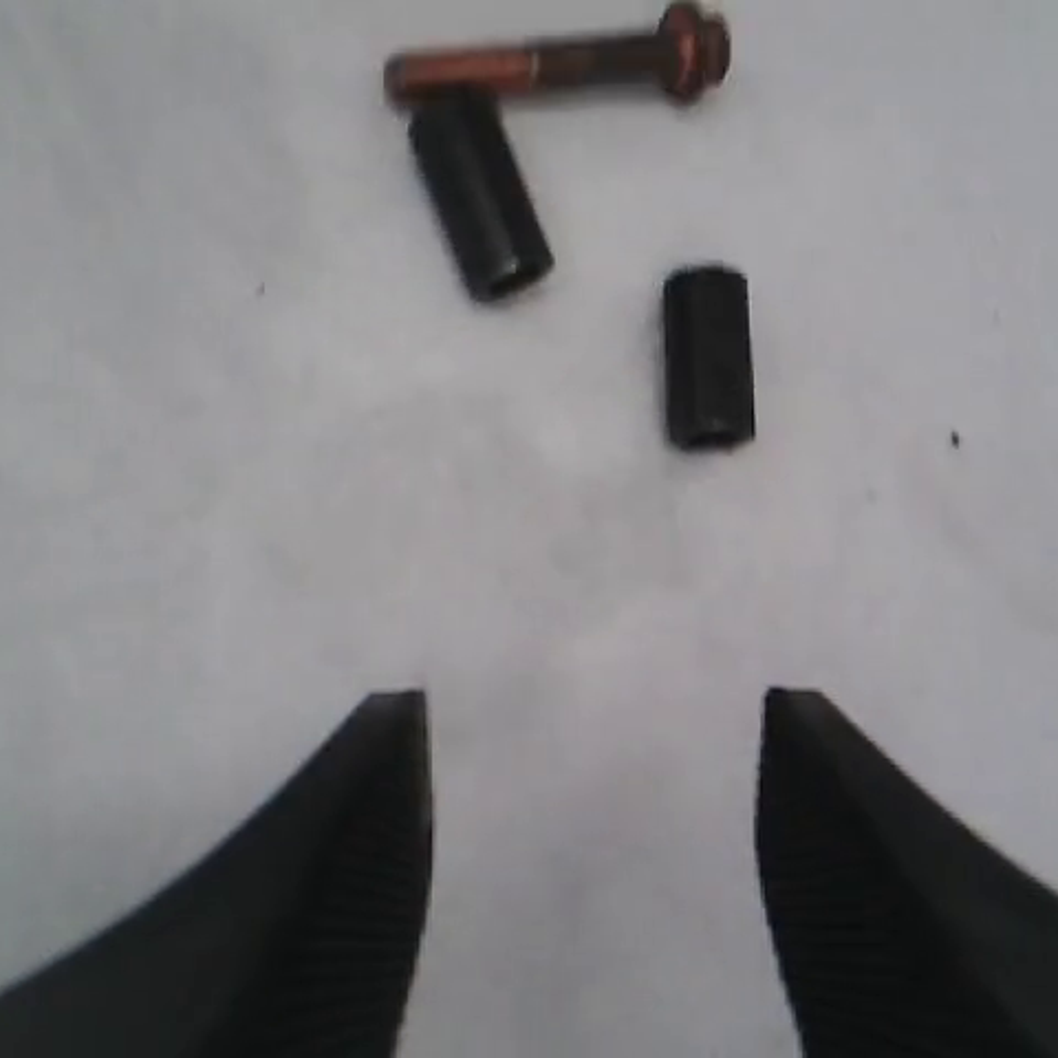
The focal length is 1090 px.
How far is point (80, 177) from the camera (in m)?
0.19
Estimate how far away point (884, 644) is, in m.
0.24
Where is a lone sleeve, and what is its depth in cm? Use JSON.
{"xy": [713, 360], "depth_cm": 22.1}
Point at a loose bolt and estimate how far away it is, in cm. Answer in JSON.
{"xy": [563, 58], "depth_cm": 22.3}
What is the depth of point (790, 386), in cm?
24.6
